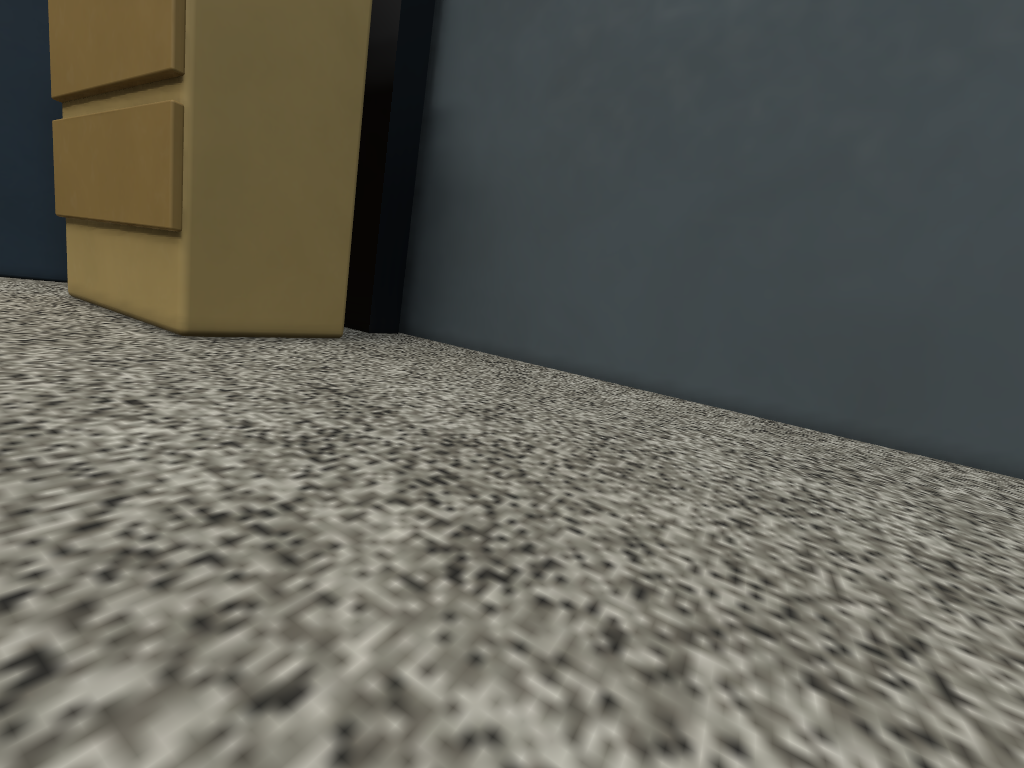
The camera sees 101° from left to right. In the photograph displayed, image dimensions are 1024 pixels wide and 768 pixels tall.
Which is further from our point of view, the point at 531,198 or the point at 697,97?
the point at 531,198

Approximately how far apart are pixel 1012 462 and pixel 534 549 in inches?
37.54

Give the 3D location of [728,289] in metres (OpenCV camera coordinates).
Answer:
(0.466, -0.203, 0.919)

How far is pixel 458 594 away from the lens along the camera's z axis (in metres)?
0.223

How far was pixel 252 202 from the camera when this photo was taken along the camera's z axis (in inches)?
31.59

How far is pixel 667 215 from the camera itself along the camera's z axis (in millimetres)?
967

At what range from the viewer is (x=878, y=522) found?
1.380 feet

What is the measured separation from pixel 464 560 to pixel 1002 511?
0.687m

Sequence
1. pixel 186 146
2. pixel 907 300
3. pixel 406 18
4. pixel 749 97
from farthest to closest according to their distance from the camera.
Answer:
1. pixel 406 18
2. pixel 749 97
3. pixel 907 300
4. pixel 186 146

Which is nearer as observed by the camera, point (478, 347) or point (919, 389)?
point (919, 389)

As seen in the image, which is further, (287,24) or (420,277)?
(420,277)

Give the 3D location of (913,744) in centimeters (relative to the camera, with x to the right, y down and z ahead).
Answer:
(16.7, 15.0, 17.8)

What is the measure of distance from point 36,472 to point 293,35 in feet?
2.911

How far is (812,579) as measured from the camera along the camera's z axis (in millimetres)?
295

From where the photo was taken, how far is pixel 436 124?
1260mm

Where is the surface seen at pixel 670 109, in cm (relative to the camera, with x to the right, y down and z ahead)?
(35.1, -60.8, 94.6)

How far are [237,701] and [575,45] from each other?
131.4 cm

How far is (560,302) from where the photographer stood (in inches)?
43.80

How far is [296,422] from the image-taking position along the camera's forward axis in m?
0.433

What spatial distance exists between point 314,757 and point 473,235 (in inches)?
48.08

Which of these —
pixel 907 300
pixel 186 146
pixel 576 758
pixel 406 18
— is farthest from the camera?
pixel 406 18

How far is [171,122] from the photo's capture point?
0.680 metres

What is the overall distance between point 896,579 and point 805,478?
229 mm
